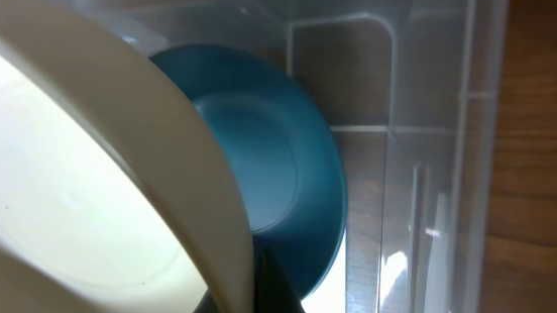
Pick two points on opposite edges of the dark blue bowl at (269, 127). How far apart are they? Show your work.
Actual span ≈ 13.3 cm
Edges: (214, 46), (332, 262)
Apparent span = √((332 − 214)² + (262 − 46)²) = 246 px
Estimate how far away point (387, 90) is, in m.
0.21
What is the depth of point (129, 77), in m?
0.07
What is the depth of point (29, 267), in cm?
14.6
